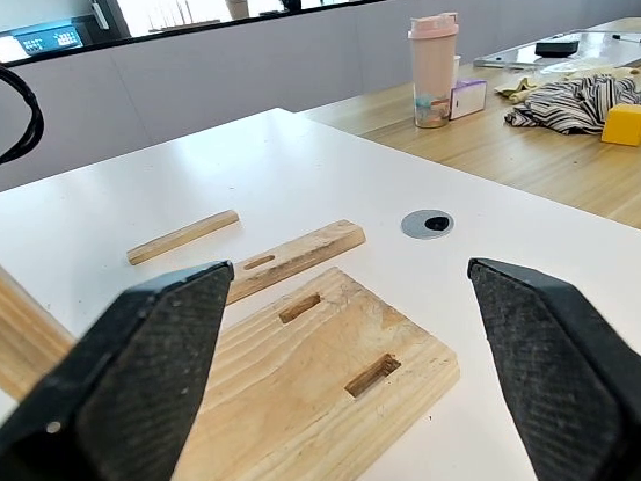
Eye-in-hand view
1. Distance of the spare crossbar @ x=182, y=235 relative to the surface at x=552, y=315?
Best guess: 45.0cm.
2. Distance of the surface at x=141, y=383 relative to the surface at x=351, y=466?
Best guess: 15.3cm.
3. Distance of the surface at x=189, y=381 relative to the surface at x=351, y=403?
Best guess: 13.7cm.
